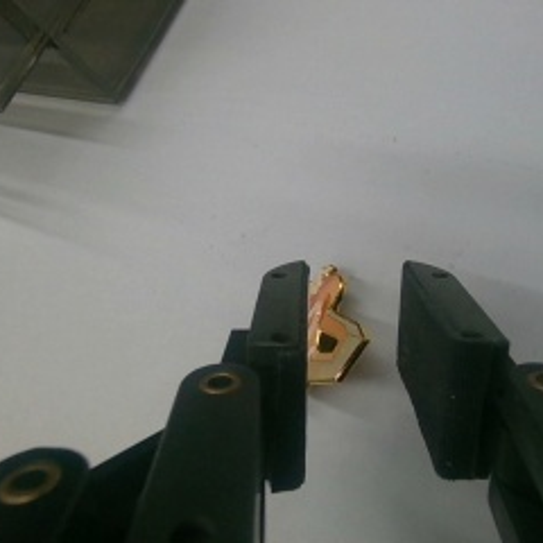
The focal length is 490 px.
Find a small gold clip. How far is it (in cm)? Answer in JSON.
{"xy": [338, 340], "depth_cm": 12.5}
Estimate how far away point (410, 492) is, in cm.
11.5
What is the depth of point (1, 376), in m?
0.18
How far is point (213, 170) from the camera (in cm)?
18.2
